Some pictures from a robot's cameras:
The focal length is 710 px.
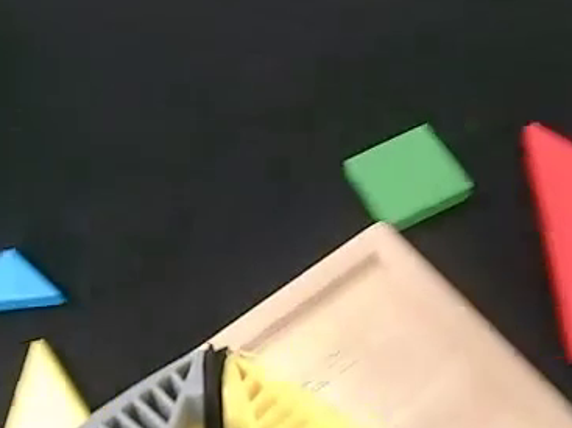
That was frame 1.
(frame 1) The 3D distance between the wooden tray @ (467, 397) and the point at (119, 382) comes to 4.7 in.
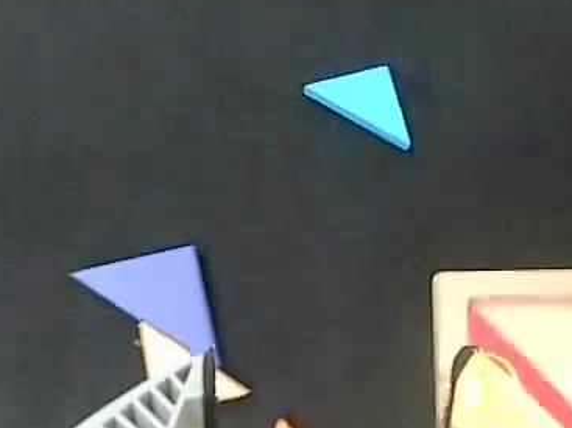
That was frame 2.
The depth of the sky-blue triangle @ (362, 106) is 11.2 in.
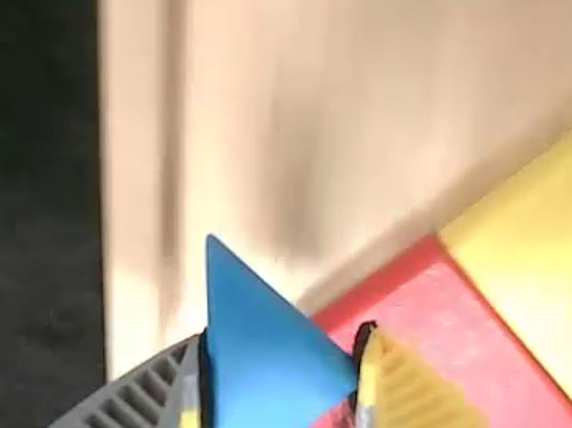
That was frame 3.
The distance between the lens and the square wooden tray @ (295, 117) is 5.0 in.
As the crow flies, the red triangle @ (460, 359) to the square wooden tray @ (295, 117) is 2.3 in.
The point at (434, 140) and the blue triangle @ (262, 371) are 2.0 in apart.
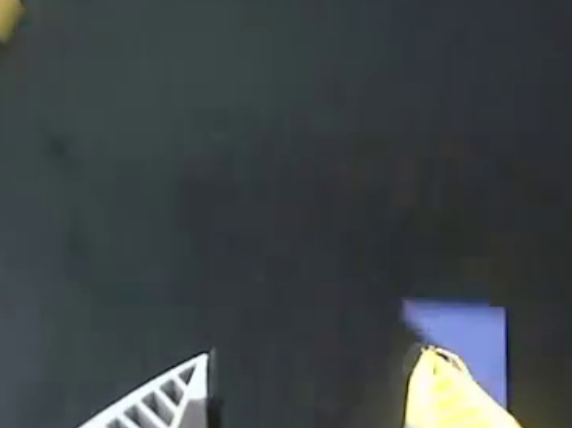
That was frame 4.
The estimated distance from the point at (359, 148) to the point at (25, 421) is 8.6 in.
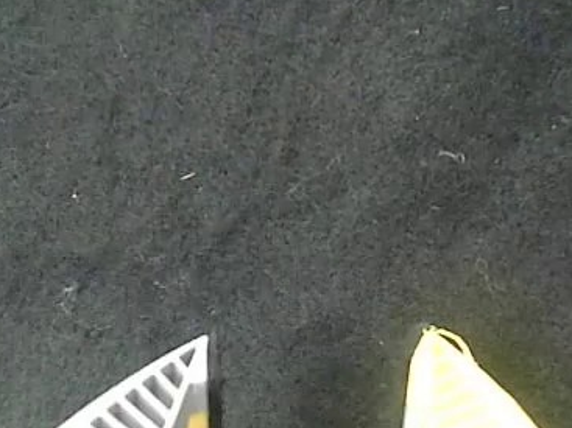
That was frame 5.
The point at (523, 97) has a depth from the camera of 6.2 in.
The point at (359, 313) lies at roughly 5.9 in from the camera.
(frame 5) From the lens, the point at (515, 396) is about 5.6 in away.
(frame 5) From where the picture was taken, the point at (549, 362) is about 5.6 in away.
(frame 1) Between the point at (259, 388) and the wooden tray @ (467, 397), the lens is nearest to the point at (259, 388).
